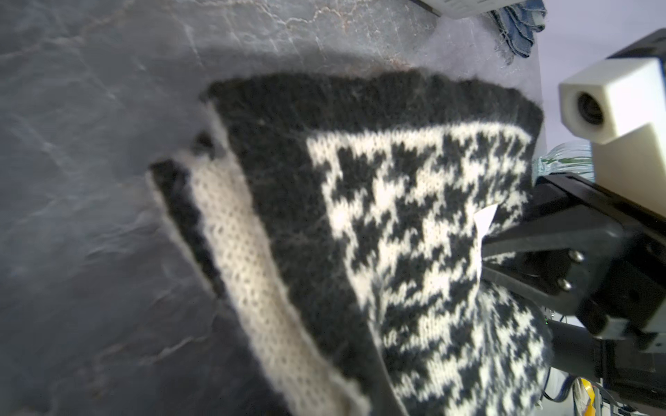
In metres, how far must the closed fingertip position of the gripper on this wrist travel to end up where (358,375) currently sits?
0.02

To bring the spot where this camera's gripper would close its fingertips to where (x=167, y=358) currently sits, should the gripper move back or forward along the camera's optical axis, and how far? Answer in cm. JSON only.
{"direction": "back", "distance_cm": 2.4}

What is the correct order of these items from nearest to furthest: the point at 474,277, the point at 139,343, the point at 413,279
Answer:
the point at 139,343 < the point at 413,279 < the point at 474,277

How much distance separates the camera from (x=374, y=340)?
83 millimetres

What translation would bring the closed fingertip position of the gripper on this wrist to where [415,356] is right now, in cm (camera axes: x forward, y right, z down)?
(0.9, 3.6, 1.3)

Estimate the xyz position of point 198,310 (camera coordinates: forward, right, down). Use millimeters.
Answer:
(77, -45, 33)

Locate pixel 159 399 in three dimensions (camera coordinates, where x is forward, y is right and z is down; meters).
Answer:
(0.069, -0.052, 0.054)

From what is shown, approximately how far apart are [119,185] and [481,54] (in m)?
0.33

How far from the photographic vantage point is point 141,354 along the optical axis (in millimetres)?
67

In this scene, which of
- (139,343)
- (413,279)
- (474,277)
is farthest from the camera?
(474,277)

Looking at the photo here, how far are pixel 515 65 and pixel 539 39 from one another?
0.809ft

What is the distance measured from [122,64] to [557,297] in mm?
230

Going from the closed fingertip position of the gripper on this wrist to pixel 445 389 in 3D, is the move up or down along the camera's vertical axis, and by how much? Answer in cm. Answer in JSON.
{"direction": "down", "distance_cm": 3.2}

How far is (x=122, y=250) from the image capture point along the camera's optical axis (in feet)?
0.21

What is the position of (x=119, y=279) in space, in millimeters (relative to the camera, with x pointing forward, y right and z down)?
(65, -60, 19)

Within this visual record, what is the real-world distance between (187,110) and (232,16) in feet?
0.13

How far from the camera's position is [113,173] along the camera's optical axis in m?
0.06

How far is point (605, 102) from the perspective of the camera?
11.1cm

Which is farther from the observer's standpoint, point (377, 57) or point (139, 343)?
point (377, 57)

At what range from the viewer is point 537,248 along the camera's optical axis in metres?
0.13

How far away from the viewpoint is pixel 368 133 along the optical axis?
84 millimetres

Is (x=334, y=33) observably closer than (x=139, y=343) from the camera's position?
No

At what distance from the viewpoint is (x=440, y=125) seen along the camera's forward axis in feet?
0.34

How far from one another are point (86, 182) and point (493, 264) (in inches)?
7.42

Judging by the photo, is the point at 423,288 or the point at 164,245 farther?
the point at 423,288

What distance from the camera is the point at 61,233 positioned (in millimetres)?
58
